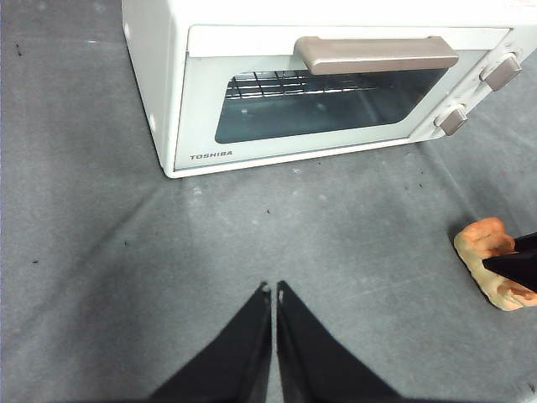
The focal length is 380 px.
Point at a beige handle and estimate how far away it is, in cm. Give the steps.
Pixel: (327, 56)
Edges: (376, 40), (376, 71)
Apparent size = 71 - 40 = 31 px
Actual size ~ 2.3 cm
Distance = focal length * actual size / apparent size = 380 * 2.3 / 31 = 28.2 cm
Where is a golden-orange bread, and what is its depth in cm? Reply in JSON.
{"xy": [483, 239], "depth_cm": 43.0}
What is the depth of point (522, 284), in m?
0.372
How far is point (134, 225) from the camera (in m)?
0.359
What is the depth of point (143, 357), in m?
0.309
